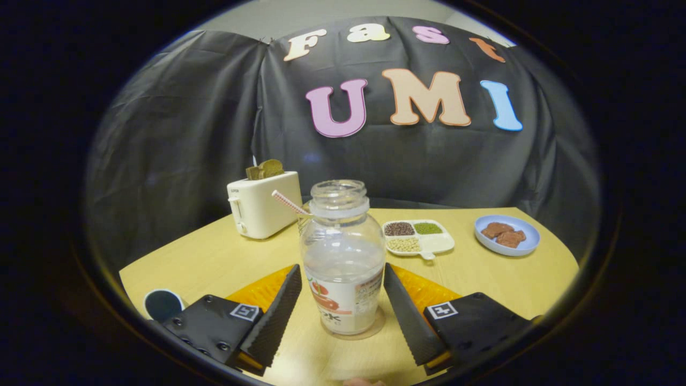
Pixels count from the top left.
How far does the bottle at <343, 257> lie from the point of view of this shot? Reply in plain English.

The camera sees the bottle at <343, 257> at a depth of 10.1 cm.

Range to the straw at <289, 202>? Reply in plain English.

The distance between the camera and the straw at <289, 202> comes out to 30.9 cm.

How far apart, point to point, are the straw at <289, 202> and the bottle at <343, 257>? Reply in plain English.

The vector from the straw at <289, 202> to the bottle at <343, 257> has a length of 23.4 cm.

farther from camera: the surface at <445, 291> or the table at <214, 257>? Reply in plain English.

Seen from the camera, of the surface at <445, 291> and the table at <214, 257> the further one is the table at <214, 257>.

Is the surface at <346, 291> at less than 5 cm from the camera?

no

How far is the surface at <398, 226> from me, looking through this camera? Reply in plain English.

The depth at the surface at <398, 226> is 38.9 cm.

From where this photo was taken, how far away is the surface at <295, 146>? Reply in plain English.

The surface at <295, 146> sits 83.8 cm from the camera.

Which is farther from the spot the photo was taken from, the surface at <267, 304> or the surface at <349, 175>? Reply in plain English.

Comparing how far the surface at <267, 304> and the surface at <349, 175> are from the camera, the farther is the surface at <349, 175>.

